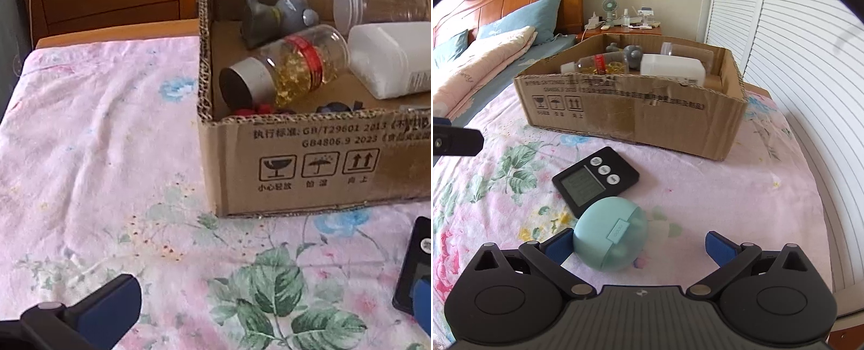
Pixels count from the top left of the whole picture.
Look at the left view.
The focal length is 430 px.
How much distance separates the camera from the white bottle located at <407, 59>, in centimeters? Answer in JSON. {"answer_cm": 28.6}
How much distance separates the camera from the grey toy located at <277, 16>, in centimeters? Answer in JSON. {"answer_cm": 35.8}
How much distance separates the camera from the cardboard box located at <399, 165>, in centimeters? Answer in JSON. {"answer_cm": 23.8}
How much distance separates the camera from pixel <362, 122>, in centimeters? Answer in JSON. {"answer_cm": 21.2}
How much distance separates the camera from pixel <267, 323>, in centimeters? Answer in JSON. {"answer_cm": 21.6}
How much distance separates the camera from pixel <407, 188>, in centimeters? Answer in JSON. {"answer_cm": 25.3}
